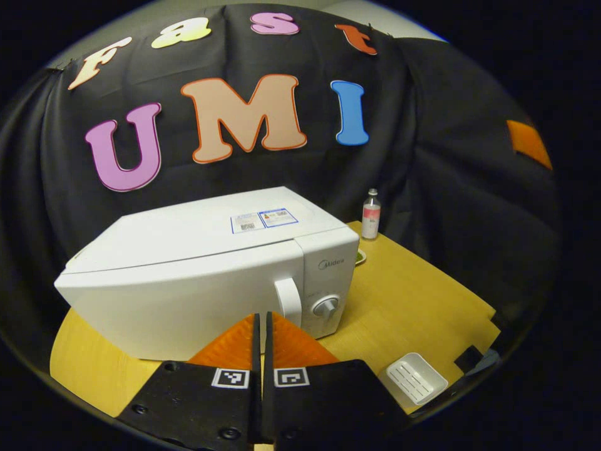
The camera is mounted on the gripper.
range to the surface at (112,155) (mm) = 375
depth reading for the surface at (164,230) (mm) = 237
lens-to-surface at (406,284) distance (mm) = 457
